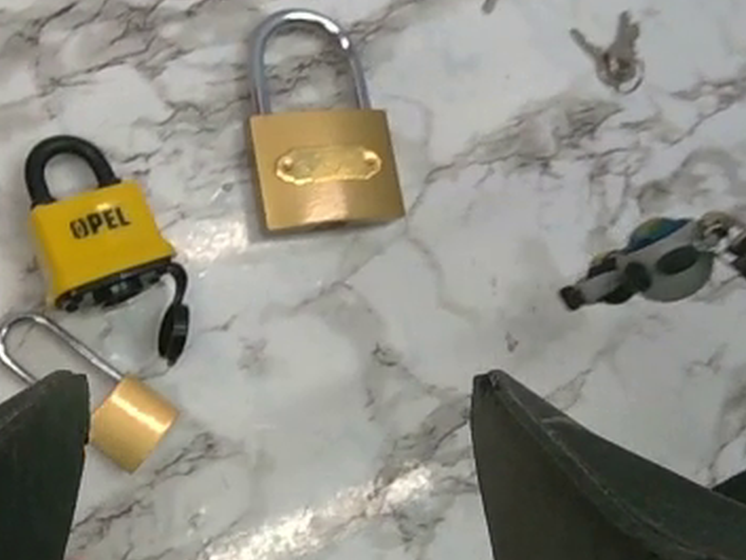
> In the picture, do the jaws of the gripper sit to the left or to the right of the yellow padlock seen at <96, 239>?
Right
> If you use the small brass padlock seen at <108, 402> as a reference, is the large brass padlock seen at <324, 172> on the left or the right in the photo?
Right
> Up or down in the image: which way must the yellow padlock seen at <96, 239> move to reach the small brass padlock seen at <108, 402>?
Down
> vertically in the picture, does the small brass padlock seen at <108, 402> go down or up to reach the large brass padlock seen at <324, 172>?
Up
